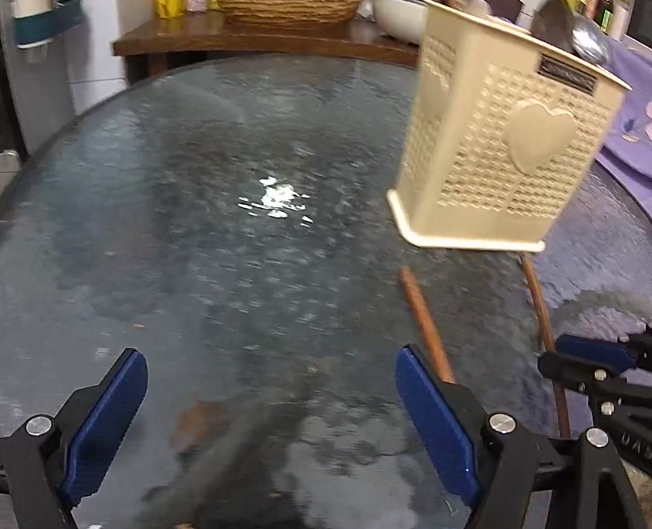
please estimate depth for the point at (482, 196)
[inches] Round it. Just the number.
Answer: 9
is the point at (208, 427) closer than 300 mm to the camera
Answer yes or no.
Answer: Yes.
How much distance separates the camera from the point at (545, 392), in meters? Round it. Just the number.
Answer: 0.19
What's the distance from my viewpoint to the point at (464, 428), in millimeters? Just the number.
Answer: 78
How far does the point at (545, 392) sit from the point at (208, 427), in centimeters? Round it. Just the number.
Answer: 19
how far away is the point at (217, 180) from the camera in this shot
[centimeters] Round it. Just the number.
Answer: 28
